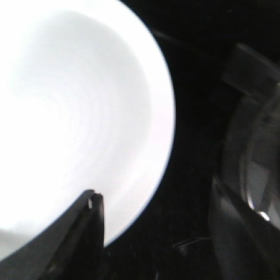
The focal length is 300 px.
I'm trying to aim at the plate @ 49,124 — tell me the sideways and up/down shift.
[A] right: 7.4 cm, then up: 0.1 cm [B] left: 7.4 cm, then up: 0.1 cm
[B] left: 7.4 cm, then up: 0.1 cm
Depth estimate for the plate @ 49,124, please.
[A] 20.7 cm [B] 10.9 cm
[A] 20.7 cm
